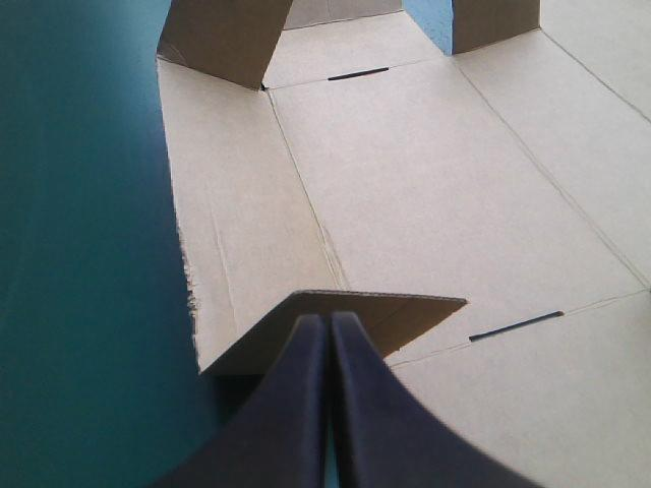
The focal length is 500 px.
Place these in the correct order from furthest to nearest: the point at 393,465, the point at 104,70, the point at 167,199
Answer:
1. the point at 104,70
2. the point at 167,199
3. the point at 393,465

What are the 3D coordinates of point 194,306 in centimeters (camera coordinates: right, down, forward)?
(-6.4, 4.4, 25.5)

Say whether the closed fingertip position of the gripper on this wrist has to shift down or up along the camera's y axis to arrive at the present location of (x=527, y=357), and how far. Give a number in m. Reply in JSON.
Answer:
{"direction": "down", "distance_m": 0.046}

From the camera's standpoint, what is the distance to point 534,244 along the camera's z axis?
336 mm

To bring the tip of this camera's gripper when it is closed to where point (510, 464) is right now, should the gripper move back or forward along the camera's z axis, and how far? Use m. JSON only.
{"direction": "forward", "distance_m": 0.128}

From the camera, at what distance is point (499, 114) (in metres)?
0.426

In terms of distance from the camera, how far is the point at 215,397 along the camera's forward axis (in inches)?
10.79

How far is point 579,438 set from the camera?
25.5cm

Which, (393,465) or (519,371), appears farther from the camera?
(519,371)

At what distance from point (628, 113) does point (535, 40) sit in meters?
0.125

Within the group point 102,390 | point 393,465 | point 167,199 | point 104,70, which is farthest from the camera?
point 104,70

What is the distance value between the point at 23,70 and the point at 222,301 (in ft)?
1.213

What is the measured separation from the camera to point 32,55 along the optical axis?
1.648ft

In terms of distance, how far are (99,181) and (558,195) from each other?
0.340 metres

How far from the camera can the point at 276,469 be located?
6.2 cm

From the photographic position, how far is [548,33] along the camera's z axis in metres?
0.507

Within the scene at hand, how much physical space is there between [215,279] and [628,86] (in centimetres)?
39.8

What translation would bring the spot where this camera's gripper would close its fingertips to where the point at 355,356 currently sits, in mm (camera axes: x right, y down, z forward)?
(5, -6, -26)

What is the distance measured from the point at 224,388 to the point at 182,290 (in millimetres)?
73

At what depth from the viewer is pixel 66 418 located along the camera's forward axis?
0.883 feet

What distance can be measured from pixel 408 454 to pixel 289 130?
1.224 ft

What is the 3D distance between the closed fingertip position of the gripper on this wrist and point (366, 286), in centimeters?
19.9

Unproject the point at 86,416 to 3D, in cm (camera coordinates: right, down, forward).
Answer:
(-12.4, 10.5, 27.0)

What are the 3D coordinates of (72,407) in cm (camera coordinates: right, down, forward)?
(-13.4, 10.1, 27.3)

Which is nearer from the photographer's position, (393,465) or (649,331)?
(393,465)

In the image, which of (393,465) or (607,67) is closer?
(393,465)

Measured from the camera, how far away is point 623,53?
1.574ft
